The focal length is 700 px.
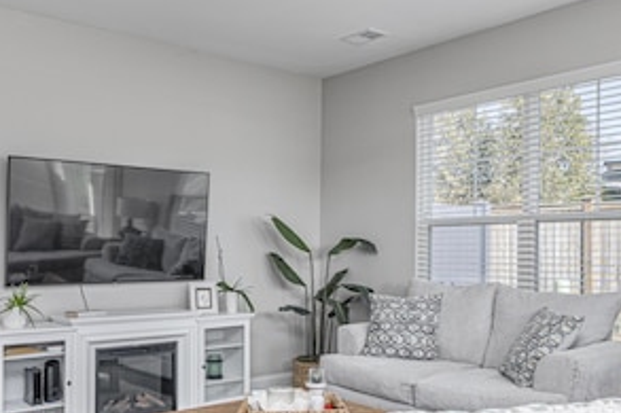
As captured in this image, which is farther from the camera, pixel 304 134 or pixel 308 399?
pixel 304 134

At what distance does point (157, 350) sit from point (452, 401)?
2.06 meters

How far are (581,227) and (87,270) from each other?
3.20 metres

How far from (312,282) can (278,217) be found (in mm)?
649

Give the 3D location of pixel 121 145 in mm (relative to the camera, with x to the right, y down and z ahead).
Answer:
(-1343, -431, 4976)

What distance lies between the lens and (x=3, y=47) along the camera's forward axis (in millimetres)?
4476

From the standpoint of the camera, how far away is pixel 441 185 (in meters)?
5.23

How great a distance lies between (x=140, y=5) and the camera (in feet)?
14.5

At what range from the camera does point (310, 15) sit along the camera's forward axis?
182 inches

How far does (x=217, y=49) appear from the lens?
5.39 metres

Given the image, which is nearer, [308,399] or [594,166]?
[308,399]

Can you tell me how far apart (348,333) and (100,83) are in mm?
2428

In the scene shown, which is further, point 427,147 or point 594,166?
point 427,147

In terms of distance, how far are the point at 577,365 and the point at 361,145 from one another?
9.80 feet

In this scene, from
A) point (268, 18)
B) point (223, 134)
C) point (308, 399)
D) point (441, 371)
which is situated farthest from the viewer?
point (223, 134)

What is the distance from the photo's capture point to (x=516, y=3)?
439cm

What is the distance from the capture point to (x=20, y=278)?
4.40 metres

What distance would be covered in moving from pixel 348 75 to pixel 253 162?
1137 mm

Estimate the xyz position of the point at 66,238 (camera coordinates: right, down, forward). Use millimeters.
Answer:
(-1604, 214, 4562)

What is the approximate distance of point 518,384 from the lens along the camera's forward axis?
3.58 meters

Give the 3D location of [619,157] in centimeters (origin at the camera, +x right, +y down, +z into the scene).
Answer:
(182, -28, 417)

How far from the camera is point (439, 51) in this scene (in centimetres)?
527

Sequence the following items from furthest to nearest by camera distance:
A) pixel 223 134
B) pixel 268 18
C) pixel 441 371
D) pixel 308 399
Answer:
pixel 223 134, pixel 268 18, pixel 441 371, pixel 308 399
